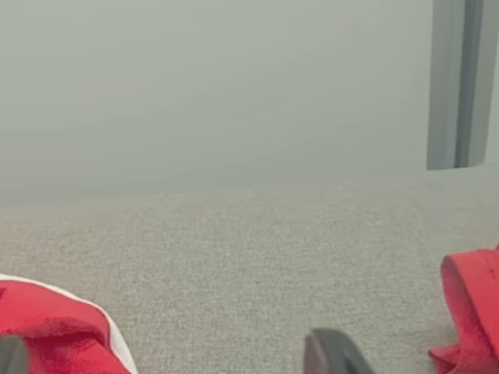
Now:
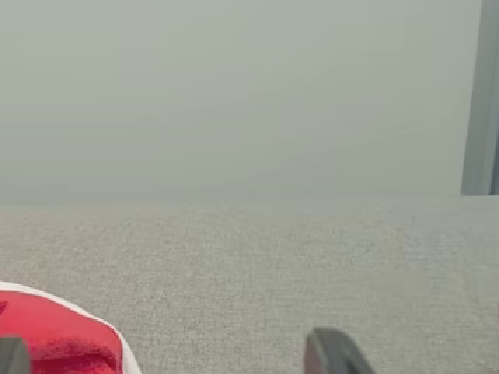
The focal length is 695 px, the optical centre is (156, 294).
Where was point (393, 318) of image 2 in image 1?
[354, 286]
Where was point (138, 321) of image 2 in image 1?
[122, 304]
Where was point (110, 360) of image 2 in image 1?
[99, 337]
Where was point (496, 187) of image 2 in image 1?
[460, 157]
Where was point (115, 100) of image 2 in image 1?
[91, 100]
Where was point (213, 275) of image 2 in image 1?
[190, 258]
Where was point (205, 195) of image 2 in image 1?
[183, 186]
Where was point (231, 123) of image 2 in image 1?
[204, 116]
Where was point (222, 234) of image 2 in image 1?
[197, 221]
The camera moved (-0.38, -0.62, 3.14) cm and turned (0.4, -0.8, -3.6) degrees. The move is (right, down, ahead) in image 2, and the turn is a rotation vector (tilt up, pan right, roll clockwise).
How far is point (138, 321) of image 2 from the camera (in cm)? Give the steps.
In image 1: (122, 304)
Lens distortion: small
With the camera's turn undone = (122, 304) rotated by (-0.4, 0.8, 3.6) degrees = (131, 307)
Shift in y = 307 − 321 = -14 px
Pixels from centre = 307 − 294 = 13 px
Depth = (focal length × move down − pixels from centre × move ahead) / shift = (695 × (-0.62) − 13 × 3.14) / (-14) = (-430.9 − 40.82) / (-14) = -471.72 / (-14) = 33.7 cm
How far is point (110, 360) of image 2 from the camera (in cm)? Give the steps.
In image 1: (99, 337)
Lens distortion: small
With the camera's turn undone = (99, 337) rotated by (-0.4, 0.8, 3.6) degrees = (106, 338)
Shift in y = 338 − 360 = -22 px
Pixels from centre = 338 − 294 = 44 px
Depth = (focal length × move down − pixels from centre × move ahead) / shift = (695 × (-0.62) − 44 × 3.14) / (-22) = (-430.9 − 138.16) / (-22) = -569.06 / (-22) = 25.9 cm
